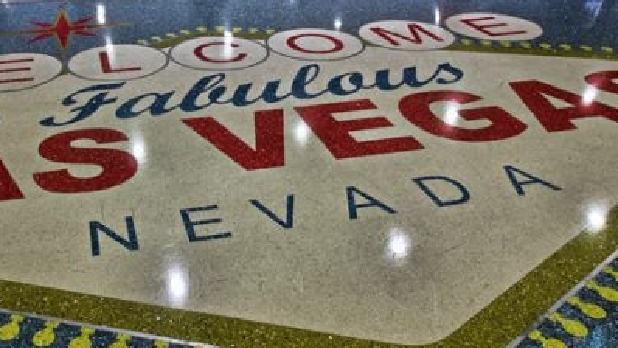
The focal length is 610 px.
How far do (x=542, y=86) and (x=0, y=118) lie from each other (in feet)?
10.3

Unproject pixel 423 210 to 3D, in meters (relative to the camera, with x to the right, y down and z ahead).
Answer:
(0.44, 0.15, 2.63)

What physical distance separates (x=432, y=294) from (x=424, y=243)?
0.96 feet

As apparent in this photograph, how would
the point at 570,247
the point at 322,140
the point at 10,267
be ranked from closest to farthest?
the point at 10,267, the point at 570,247, the point at 322,140

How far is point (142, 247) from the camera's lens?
2228 mm

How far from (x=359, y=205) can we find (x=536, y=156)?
1.01m

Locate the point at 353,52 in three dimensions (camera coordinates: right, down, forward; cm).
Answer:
(27, -84, 426)

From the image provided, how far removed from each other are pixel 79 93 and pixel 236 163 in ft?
4.05

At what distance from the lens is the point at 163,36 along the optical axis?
4.39 metres

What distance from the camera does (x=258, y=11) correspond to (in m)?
5.08

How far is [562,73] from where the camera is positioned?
411 centimetres

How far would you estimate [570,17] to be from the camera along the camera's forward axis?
5.27 meters

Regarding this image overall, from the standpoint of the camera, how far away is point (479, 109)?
11.6 feet

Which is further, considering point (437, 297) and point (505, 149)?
point (505, 149)

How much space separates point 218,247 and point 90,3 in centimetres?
371

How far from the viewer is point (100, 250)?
86.1 inches

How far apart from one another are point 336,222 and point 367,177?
1.30ft

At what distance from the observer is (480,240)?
2485 millimetres

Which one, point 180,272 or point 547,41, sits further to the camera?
point 547,41

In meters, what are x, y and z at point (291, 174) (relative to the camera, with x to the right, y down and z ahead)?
(-0.10, 0.00, 2.80)

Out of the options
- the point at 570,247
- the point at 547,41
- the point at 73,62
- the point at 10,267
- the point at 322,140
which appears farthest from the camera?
the point at 547,41

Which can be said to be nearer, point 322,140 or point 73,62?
point 322,140

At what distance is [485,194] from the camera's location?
2775 mm
